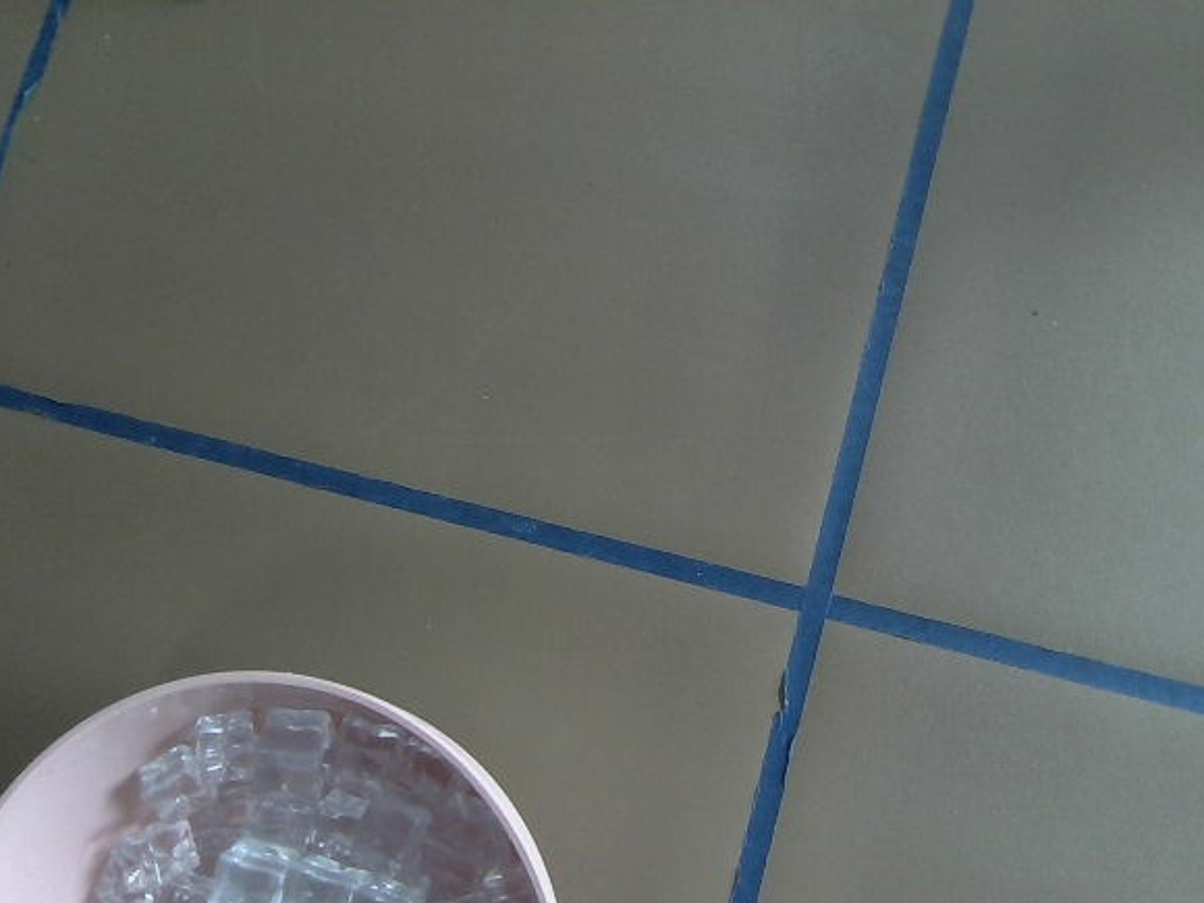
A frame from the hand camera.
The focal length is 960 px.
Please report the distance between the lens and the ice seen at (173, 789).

Estimated at 33.9 cm.

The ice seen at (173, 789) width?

Approximately 2.2 cm.

